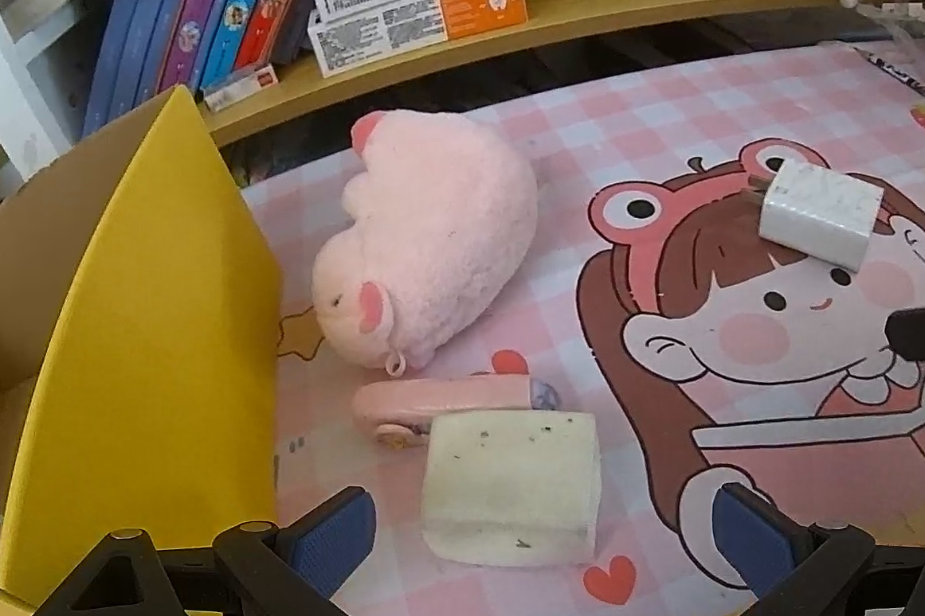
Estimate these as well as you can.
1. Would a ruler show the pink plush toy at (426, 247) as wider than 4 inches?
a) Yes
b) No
b
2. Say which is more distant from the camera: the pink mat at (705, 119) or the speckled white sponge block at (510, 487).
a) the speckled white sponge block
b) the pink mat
b
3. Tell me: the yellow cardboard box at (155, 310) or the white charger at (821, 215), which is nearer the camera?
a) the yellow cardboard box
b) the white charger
a
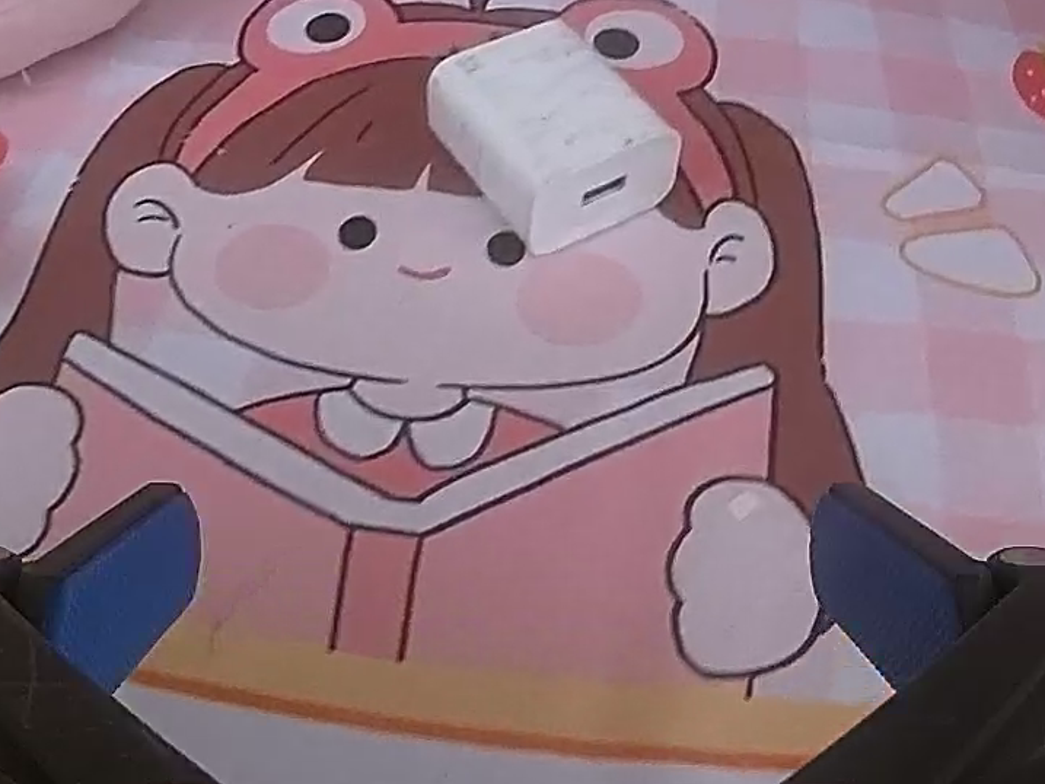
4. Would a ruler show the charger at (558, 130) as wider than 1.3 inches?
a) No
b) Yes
b
